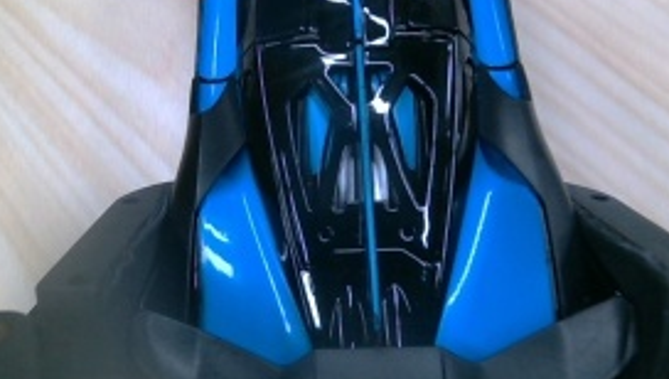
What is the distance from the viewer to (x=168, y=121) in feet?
0.408

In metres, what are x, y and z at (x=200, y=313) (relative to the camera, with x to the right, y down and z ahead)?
(-0.018, 0.017, 0.072)

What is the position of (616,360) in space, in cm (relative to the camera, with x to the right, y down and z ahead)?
(3.4, 2.1, 6.6)

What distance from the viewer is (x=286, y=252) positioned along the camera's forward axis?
0.243 feet

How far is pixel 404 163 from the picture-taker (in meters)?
0.077

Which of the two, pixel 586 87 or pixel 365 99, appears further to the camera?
pixel 586 87

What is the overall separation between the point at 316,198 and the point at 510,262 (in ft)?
0.092

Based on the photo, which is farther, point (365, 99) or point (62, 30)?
point (62, 30)

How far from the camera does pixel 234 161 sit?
79 millimetres

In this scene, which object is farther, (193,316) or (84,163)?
(84,163)

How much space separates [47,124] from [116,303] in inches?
3.08

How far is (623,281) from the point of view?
0.236ft

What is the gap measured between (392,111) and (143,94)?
2.91 inches

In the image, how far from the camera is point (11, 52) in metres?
0.134

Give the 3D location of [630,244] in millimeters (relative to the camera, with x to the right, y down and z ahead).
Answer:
(39, 7, 72)

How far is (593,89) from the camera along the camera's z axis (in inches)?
4.90

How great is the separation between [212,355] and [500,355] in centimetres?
3.4

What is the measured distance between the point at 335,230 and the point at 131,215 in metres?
0.032

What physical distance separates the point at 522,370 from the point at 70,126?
0.364ft

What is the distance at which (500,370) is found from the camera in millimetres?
63

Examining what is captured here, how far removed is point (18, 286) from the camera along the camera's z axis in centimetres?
10.9
